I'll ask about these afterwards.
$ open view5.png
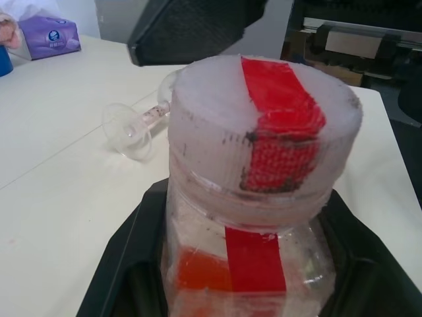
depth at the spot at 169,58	2.9 inches
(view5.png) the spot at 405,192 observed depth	10.9 inches
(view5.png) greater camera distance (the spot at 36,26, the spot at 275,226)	the spot at 36,26
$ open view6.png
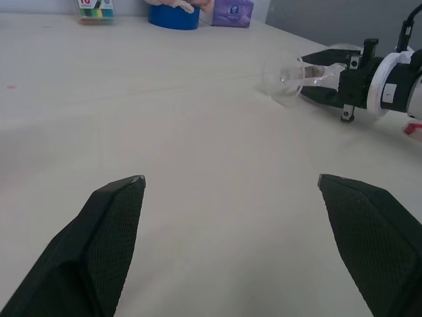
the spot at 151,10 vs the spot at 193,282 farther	the spot at 151,10
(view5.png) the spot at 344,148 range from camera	2.3 inches
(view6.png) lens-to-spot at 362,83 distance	11.0 inches
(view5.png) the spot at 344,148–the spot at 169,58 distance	2.0 inches
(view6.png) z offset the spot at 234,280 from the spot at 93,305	2.9 inches
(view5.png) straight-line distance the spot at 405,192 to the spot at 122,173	11.9 inches
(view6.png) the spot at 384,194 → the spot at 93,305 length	3.3 inches
